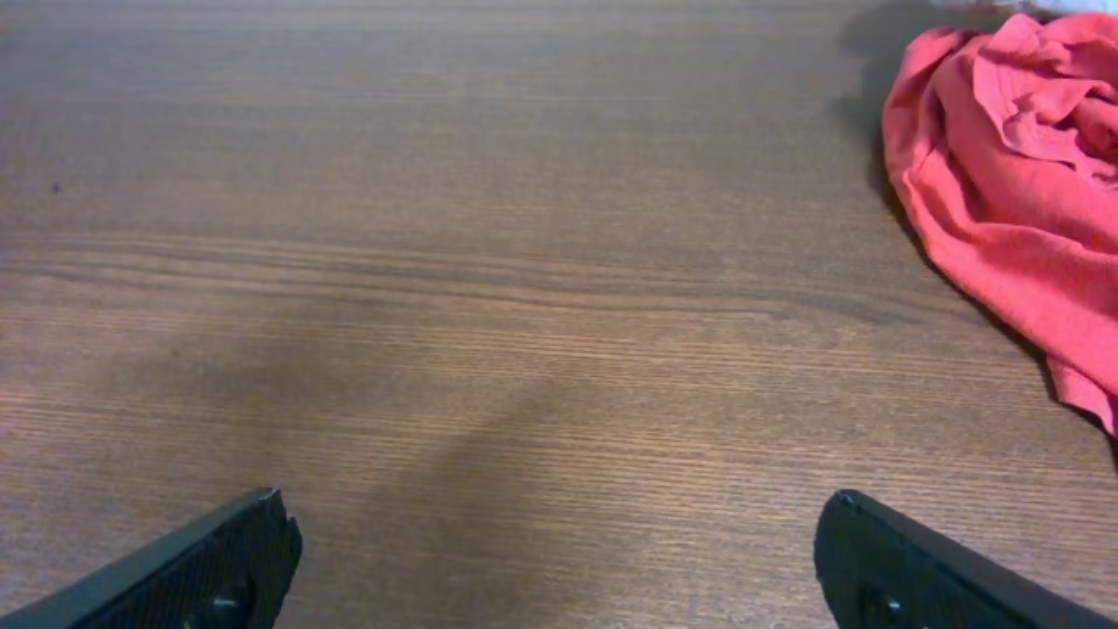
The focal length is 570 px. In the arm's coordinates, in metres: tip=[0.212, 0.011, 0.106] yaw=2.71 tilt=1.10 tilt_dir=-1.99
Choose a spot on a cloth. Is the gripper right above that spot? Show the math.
Cloth: at (1000, 121)
Where the gripper would land: below the image
Gap right in the image ≈ 0.207 m
Gap up in the image ≈ 0.205 m
Image right, in the arm's axes = (cos(yaw), sin(yaw)) = (cos(2.71), sin(2.71)) = (-0.908, 0.418)
Image up, in the arm's axes = (-sin(yaw), cos(yaw)) = (-0.418, -0.908)
Move = gap right × image right + gap up × image up = 0.207 × (-0.908, 0.418) + 0.205 × (-0.418, -0.908) = (-0.274, -0.100) m
Goal = tip + move = (0.212, 0.011) + (-0.274, -0.100) = (-0.062, -0.089) m
Distance to move = √((-0.274)² + (-0.100)²) = 0.292 m
Lined up (within 0.02 m)? 0.292 ≥ 0.02, so no
